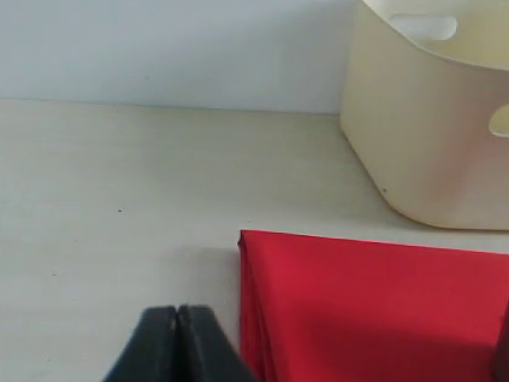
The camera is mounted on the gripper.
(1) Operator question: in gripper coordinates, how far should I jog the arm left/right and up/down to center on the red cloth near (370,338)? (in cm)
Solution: 11 right; 13 down
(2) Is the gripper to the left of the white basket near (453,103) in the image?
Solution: yes
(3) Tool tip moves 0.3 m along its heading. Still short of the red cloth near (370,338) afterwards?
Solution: no
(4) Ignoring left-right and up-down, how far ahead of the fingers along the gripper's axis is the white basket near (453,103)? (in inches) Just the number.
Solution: 13
